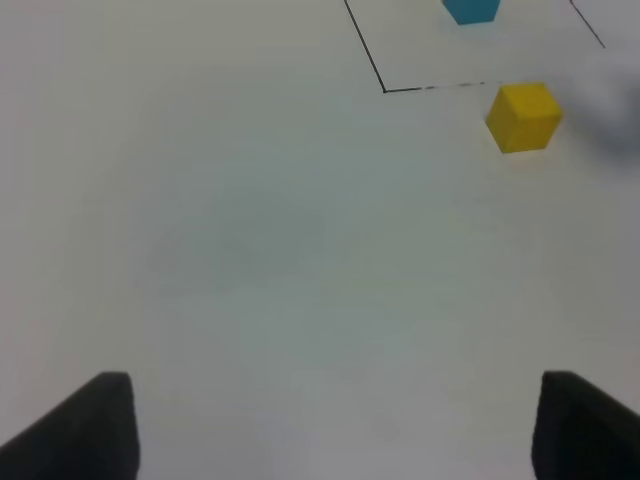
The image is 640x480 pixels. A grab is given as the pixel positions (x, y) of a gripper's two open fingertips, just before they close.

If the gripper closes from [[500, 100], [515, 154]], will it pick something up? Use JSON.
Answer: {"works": true}

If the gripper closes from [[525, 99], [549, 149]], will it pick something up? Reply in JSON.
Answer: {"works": true}

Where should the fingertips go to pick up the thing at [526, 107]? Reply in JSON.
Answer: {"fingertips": [[485, 92], [533, 163]]}

